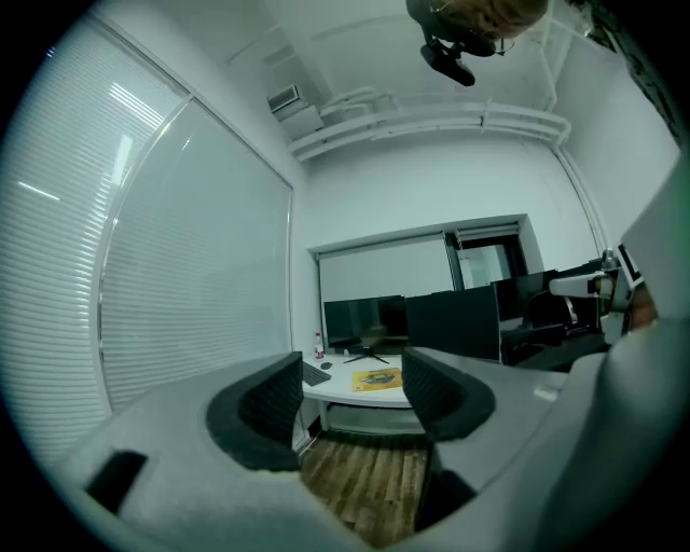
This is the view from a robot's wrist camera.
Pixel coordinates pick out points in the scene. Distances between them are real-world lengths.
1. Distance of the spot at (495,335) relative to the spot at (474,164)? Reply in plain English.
Straight line: 1.66 m.
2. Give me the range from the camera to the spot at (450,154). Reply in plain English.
1.30 m, roughly.
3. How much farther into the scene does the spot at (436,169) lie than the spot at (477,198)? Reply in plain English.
Just about 0.17 m.
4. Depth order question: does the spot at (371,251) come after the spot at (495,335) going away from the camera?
Yes.
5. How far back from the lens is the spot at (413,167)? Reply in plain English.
The spot at (413,167) sits about 1.41 m away.
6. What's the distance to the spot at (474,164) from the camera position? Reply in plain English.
Somewhere near 1.19 m.
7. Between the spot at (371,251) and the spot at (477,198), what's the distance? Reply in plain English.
1.10 m or so.
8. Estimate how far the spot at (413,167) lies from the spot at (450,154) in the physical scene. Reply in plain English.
It comes to 0.44 m.
